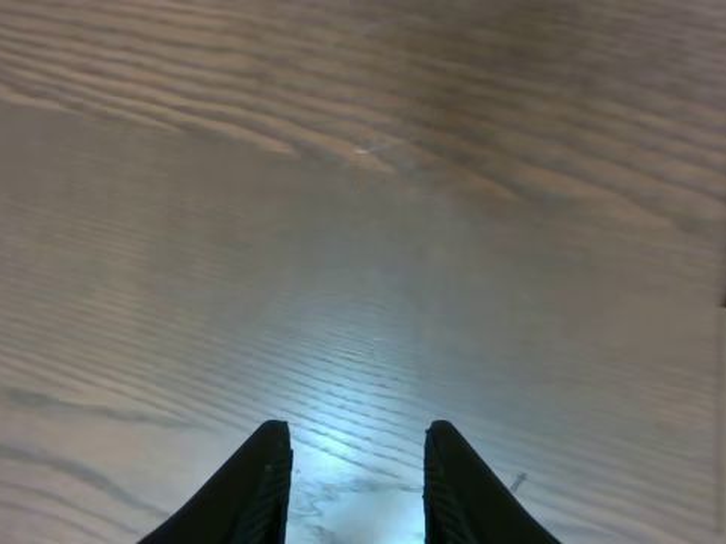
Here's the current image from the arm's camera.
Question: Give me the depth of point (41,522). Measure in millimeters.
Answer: 328 millimeters

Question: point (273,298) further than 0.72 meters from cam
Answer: no

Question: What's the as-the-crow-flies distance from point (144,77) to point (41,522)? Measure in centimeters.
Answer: 30.7 centimeters

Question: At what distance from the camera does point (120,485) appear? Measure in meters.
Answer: 0.320 meters

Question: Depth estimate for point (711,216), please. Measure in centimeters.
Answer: 27.6 centimeters

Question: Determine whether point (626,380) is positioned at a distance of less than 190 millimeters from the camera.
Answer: no

